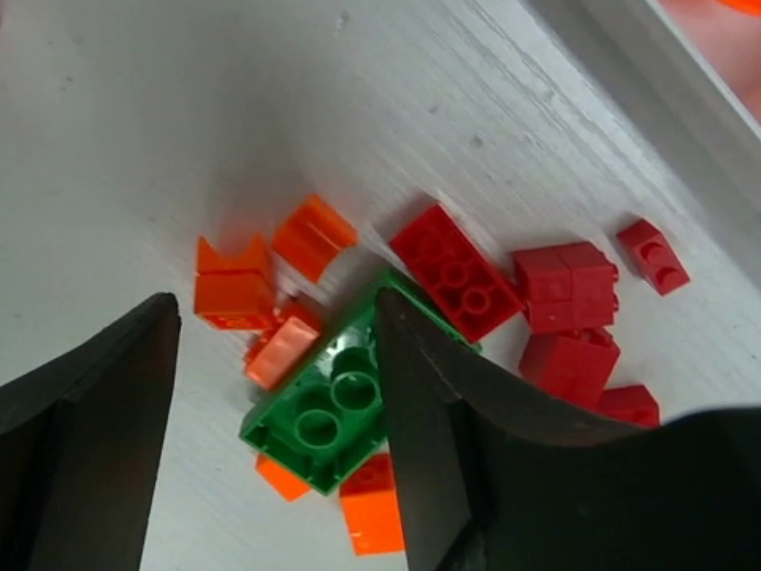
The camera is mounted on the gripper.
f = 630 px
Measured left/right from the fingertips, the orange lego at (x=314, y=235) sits 1.0 cm right.
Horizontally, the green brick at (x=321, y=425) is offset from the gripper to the right.
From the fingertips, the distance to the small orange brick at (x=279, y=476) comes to 6.5 cm.
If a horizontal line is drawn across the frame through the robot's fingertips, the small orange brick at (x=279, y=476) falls below it.
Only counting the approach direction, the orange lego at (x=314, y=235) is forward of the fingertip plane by 1.9 cm.
